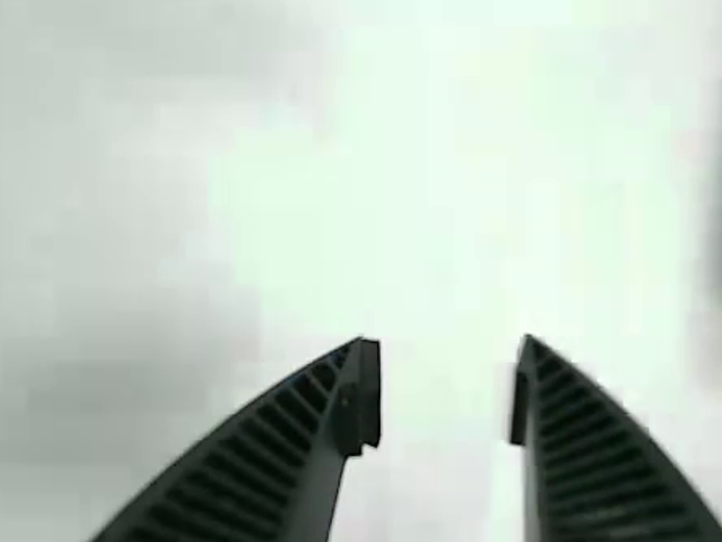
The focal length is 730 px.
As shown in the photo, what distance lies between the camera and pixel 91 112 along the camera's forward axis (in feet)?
0.67

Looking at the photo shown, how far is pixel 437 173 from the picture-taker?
19.7 cm

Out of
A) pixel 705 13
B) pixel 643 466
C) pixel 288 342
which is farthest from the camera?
pixel 288 342

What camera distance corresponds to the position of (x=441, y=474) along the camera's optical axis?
22.3cm

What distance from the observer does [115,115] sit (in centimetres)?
20.4

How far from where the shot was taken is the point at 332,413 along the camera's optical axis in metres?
0.11

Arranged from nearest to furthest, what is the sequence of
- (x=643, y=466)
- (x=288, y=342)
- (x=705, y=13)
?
(x=643, y=466) → (x=705, y=13) → (x=288, y=342)

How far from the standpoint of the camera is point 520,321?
0.677 ft

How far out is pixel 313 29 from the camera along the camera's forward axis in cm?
19.0

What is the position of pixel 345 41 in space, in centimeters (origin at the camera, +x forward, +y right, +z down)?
(19.0, -0.4, -6.0)

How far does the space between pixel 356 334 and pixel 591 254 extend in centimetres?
7.0

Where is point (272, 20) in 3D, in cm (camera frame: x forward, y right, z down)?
(19.1, -2.3, -6.5)

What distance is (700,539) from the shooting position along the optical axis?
8.2cm

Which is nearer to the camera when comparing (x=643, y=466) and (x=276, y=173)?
(x=643, y=466)

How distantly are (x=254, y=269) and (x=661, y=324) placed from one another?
0.12m

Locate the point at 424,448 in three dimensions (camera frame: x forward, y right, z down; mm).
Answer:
(221, 19, 54)

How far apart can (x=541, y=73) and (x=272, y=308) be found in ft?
0.33

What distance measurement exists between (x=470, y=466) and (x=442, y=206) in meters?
0.08

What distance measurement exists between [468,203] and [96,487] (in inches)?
5.79

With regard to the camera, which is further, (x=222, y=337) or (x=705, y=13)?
(x=222, y=337)

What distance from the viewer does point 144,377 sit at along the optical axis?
225 millimetres

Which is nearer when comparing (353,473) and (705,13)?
(705,13)
